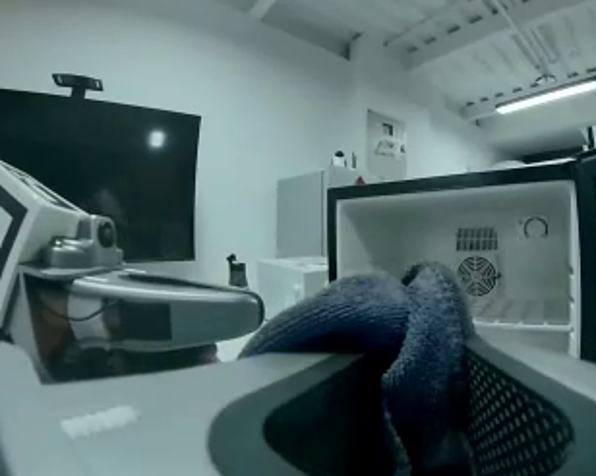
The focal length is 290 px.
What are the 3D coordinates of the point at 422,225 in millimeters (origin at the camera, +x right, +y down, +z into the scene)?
(266, -23, 597)

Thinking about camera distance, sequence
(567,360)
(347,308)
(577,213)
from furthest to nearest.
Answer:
(577,213) → (347,308) → (567,360)

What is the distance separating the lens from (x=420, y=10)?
1.824 m

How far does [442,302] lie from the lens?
9.2cm

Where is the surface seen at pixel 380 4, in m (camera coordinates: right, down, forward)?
(0.503, -1.877, 1.878)

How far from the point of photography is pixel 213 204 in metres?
1.937

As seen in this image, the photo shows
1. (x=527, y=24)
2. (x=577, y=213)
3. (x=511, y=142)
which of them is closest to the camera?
(x=577, y=213)

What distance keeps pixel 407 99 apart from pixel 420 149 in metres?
0.537

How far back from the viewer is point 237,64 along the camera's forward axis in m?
1.987

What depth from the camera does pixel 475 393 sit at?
8.2 cm

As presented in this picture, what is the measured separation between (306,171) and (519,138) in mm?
2969

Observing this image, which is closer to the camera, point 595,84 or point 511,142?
point 595,84

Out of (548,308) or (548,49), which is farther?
(548,49)

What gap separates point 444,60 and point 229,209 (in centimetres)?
233.7

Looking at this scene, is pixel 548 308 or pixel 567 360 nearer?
pixel 567 360

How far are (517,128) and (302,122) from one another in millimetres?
2898

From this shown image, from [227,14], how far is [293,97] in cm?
80.6

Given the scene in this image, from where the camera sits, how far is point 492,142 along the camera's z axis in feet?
10.839

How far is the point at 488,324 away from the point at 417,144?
2653 millimetres

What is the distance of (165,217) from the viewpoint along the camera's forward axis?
1492mm

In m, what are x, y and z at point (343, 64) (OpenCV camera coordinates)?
(0.308, -1.538, 2.365)

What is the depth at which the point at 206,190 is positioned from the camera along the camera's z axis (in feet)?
6.295

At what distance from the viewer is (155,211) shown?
4.829 ft
